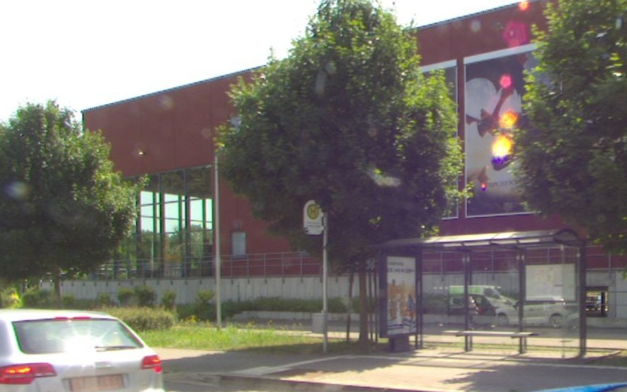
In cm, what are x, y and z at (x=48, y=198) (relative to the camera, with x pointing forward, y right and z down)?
(2699, -900, 23)

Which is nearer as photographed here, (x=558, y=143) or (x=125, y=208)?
(x=558, y=143)

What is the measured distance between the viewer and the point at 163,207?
43.2 m

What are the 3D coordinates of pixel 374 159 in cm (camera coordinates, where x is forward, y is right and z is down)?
(1676, 146, -83)

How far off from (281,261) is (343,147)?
64.9 feet

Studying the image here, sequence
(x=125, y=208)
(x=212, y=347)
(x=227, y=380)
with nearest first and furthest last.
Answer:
(x=227, y=380) < (x=212, y=347) < (x=125, y=208)

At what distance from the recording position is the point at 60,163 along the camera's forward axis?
89.9 feet

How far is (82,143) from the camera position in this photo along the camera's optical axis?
1137 inches

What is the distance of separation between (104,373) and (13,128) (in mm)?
22630

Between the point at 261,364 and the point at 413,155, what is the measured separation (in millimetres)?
5602

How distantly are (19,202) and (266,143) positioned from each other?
14.5m

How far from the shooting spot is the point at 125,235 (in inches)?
1139

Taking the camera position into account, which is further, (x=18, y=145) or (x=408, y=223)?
(x=18, y=145)

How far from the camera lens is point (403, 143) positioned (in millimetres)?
15954

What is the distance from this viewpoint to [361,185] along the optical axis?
53.5ft

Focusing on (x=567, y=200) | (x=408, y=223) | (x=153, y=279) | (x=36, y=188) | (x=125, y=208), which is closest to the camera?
(x=567, y=200)

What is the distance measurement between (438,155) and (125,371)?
10.7 meters

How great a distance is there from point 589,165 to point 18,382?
9.64 metres

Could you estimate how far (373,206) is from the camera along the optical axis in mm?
15870

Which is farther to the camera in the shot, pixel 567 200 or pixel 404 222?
pixel 404 222

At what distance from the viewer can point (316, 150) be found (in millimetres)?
16198

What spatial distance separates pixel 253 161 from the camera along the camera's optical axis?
1659 cm

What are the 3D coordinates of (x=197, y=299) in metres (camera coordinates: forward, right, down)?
(32.65, -5.05, 4.51)
